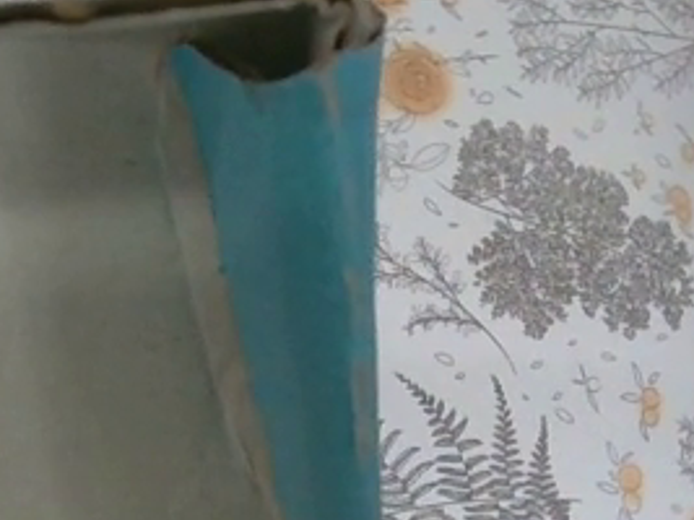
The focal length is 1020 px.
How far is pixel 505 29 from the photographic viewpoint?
1.450 feet

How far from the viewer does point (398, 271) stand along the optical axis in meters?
0.386

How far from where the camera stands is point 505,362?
1.305ft

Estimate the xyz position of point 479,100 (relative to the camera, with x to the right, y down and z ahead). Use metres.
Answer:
(0.054, -0.064, 0.426)

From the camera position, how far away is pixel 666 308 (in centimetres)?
44.8

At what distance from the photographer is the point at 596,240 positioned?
0.437m

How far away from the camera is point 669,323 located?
17.53 inches

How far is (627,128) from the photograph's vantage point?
463 millimetres

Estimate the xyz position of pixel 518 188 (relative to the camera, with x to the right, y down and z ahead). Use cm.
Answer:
(7.0, -2.8, 42.4)

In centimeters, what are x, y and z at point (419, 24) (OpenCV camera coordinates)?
(2.9, -9.2, 42.1)

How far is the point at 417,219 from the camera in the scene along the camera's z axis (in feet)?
1.299

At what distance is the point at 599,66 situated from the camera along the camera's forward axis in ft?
1.521
